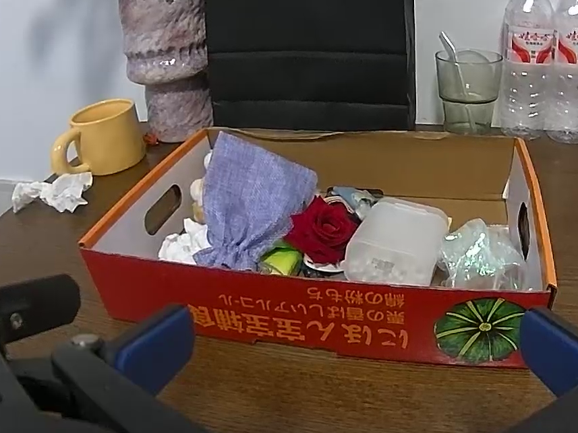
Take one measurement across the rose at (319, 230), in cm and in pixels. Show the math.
Physical span ≈ 4.8 cm
Edges: (308, 255), (333, 202)
Span in pixels = √((333 − 308)² + (255 − 202)²) = 59 px
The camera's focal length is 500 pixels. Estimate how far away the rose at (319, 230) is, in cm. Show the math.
Depth = focal length × physical span ÷ span in pixels = 500 × 4.8 ÷ 59 = 40.7 cm
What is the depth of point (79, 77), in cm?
79.7
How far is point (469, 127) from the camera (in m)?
0.64
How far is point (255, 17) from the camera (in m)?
0.57
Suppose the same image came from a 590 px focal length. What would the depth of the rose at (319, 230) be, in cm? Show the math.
Depth = focal length × physical span ÷ span in pixels = 590 × 4.8 ÷ 59 = 48.0 cm
